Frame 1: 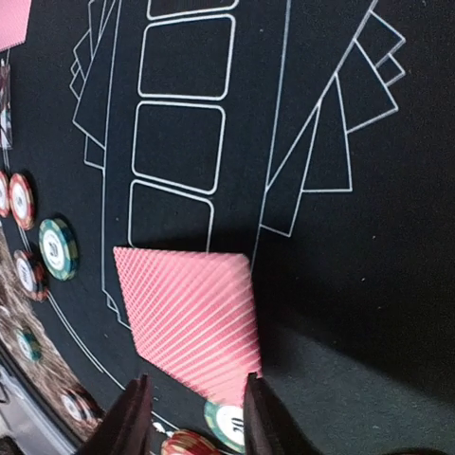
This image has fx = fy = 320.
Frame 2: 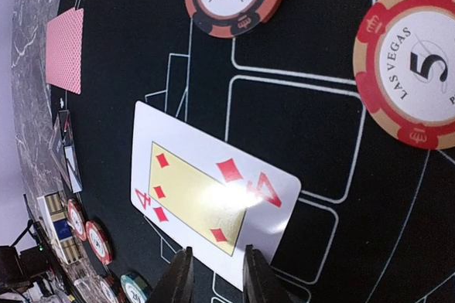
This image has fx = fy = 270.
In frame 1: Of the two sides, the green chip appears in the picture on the left.
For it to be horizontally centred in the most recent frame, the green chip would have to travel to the right.
